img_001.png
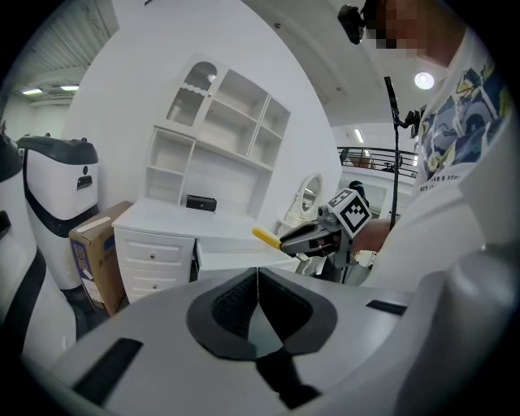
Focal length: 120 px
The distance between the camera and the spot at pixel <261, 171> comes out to 122.6 cm.
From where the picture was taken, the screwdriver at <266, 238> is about 25.0 cm away.
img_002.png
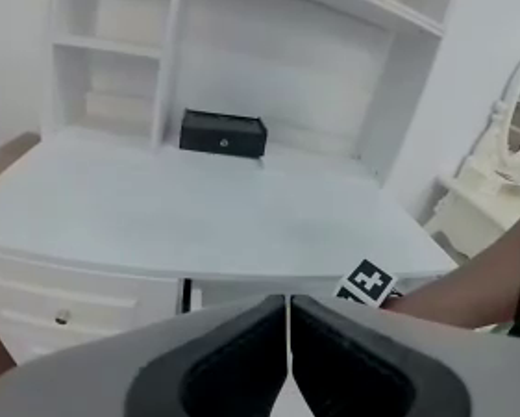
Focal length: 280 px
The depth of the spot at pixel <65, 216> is 42.7 cm.
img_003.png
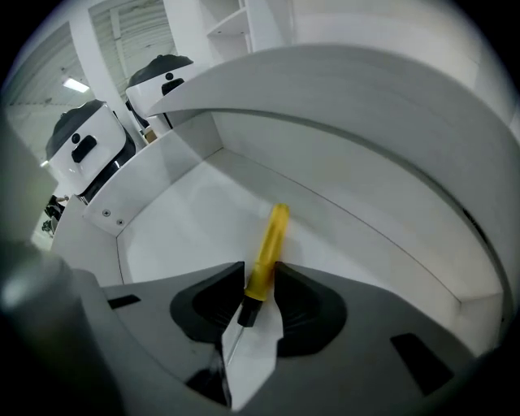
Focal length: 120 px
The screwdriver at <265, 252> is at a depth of 11.1 cm.
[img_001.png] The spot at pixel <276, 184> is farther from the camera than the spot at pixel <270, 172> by 30.8 cm.
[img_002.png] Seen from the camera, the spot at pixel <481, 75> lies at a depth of 86.9 cm.
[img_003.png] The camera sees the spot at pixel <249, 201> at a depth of 13.7 cm.
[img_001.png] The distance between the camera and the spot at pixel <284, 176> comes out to 143.3 cm.
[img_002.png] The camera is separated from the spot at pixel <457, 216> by 106.8 cm.
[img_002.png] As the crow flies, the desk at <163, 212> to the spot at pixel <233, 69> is 50.2 cm.
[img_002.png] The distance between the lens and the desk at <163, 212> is 50.6 cm.
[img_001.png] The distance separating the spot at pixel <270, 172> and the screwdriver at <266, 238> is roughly 94.6 cm.
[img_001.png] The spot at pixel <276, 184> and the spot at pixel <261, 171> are 28.0 cm apart.
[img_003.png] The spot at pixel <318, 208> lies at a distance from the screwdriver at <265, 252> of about 7.0 cm.
